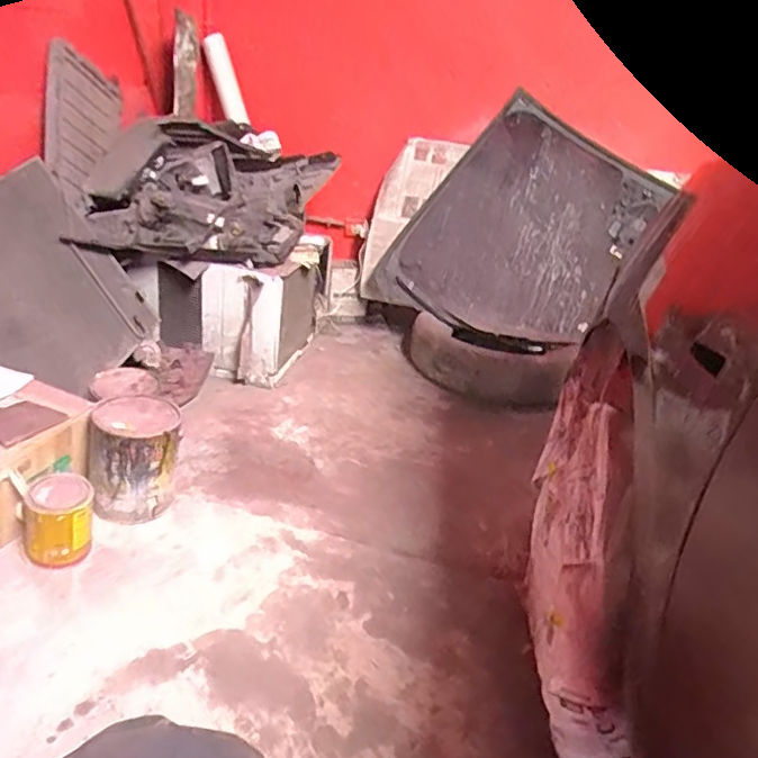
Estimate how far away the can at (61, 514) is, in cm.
109.8
